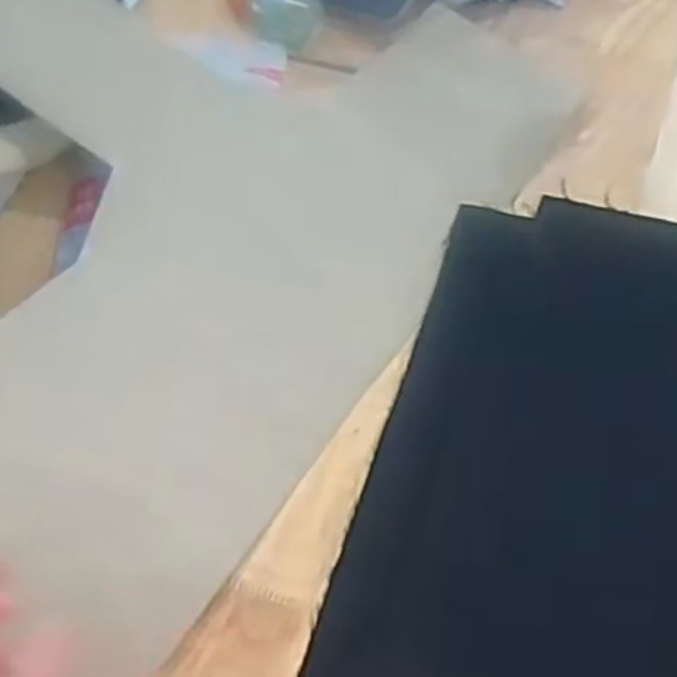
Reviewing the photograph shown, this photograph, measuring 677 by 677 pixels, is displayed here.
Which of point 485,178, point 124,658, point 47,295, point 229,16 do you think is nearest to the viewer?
point 124,658

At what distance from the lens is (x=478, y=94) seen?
56.3cm

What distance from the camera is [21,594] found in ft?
1.419

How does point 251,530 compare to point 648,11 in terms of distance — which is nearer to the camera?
point 251,530

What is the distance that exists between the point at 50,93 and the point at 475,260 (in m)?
0.265

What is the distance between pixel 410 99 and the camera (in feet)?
1.861

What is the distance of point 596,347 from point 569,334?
1.6cm

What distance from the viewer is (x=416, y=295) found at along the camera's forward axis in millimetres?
508

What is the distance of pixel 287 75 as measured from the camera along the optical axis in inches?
22.79

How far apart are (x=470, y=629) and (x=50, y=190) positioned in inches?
13.53

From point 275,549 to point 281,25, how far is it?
337 mm

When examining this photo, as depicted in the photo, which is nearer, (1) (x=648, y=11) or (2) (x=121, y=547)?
(2) (x=121, y=547)

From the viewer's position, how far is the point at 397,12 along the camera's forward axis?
1.929 ft

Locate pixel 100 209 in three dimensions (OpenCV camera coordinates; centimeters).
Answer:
(-12.6, -6.9, 50.6)

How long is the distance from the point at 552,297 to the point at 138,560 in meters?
0.247

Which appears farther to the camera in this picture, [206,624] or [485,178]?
[485,178]

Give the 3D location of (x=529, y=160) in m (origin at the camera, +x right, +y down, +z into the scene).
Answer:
(0.113, -0.105, 0.542)

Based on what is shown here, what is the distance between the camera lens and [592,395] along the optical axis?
460mm

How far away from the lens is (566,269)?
1.657ft

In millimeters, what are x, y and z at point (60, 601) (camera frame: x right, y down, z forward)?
(-124, 118, 435)

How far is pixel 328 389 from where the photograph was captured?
1.593ft

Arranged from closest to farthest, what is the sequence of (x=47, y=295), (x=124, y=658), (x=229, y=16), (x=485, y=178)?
1. (x=124, y=658)
2. (x=47, y=295)
3. (x=485, y=178)
4. (x=229, y=16)

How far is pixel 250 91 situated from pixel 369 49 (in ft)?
0.266
